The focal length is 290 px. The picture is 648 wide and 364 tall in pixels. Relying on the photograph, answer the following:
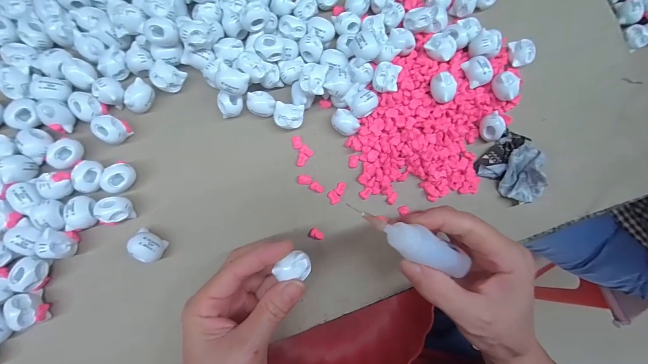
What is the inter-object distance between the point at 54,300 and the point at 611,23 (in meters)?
0.59

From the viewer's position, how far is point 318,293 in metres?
0.26

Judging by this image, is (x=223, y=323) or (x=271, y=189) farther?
(x=271, y=189)

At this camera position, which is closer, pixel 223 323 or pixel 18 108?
pixel 223 323

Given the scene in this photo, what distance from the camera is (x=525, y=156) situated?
10.78 inches

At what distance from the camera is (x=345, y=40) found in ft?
0.87

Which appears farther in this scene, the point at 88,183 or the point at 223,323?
the point at 88,183

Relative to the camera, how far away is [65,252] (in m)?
0.22

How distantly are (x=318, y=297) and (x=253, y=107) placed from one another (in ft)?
0.57

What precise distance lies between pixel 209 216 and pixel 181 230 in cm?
2.5

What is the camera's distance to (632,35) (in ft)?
1.04

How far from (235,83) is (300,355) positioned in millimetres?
314

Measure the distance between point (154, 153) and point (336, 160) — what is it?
0.532 ft

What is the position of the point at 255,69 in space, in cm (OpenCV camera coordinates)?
(-5.6, -9.2, 23.8)

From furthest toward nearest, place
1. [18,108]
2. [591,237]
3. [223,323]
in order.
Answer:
[591,237]
[18,108]
[223,323]

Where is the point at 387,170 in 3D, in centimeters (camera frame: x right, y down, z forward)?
(5.7, -1.0, 26.8)

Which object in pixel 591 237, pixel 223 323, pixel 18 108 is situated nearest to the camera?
pixel 223 323

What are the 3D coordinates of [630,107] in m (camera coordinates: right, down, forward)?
(0.320, -0.078, 0.315)

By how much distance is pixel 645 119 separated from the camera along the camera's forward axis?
306 millimetres

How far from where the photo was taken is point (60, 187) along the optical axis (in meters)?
0.22

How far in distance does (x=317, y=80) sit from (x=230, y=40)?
8.7cm

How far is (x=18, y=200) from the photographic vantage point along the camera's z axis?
214mm

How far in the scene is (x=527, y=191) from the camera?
27.6 cm
